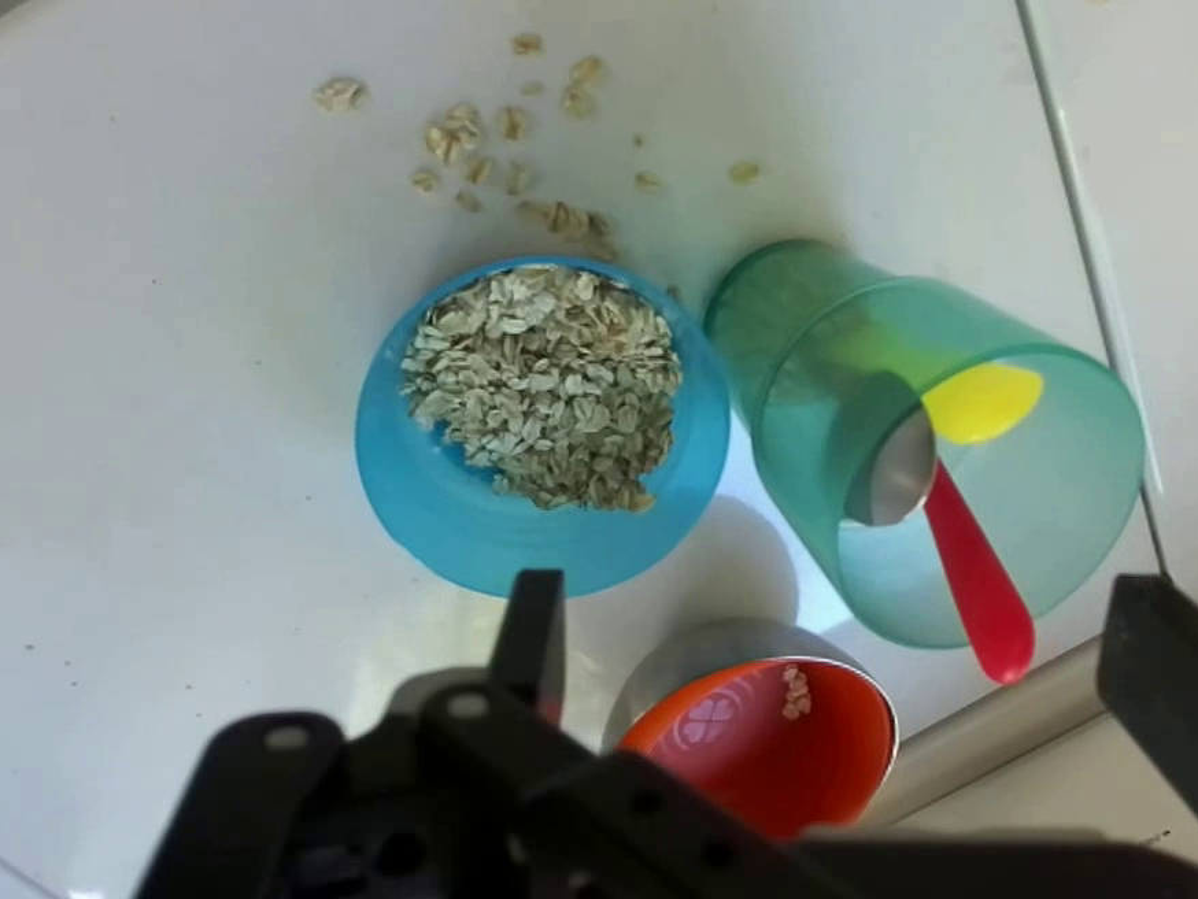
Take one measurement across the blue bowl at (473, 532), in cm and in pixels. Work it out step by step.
Physical size ≈ 12.1 cm
Opposite edges: (357, 426), (728, 426)
Size in pixels = 728 − 357 = 371 px
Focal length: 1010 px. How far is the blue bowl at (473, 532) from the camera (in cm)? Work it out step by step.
Depth = focal length × physical size ÷ size in pixels = 1010 × 12.1 ÷ 371 = 32.9 cm
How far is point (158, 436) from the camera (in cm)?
34.5
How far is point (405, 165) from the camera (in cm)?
31.8
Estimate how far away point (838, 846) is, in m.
0.095
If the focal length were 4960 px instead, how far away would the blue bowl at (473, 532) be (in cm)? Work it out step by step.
Depth = focal length × physical size ÷ size in pixels = 4960 × 12.1 ÷ 371 = 161.8 cm
